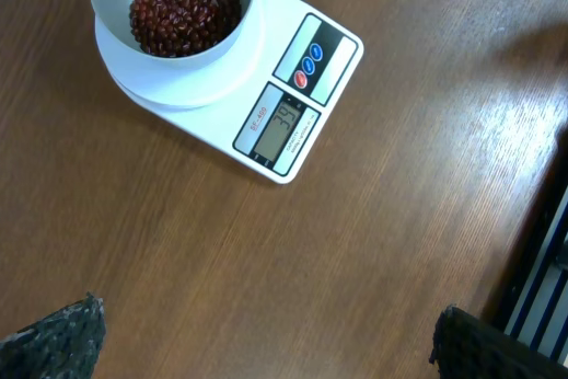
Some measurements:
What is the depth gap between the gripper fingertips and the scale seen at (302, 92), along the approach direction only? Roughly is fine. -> About 0.26 metres along the axis.
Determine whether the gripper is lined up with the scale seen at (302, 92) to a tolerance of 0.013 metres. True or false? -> false
